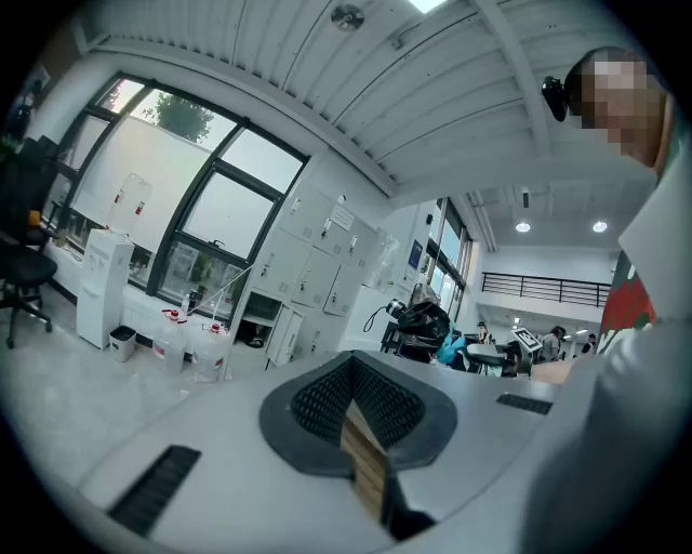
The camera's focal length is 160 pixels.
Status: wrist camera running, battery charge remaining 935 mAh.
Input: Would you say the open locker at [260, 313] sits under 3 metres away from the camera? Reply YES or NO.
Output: YES
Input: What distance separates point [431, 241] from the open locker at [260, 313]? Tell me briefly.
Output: approx 3.73 metres
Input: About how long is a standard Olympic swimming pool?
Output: A standard Olympic swimming pool is 50 metres long.
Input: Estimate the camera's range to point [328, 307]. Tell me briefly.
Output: About 1.39 metres from the camera.
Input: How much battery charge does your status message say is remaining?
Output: The status message says 935 mAh of charge is remaining.
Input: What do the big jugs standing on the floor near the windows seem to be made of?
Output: They seem to be made of clear plastic.
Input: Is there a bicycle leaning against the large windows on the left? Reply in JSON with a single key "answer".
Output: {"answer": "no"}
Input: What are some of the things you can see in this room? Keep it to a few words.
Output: Lockers, windows, office chair, water jugs, bin, person
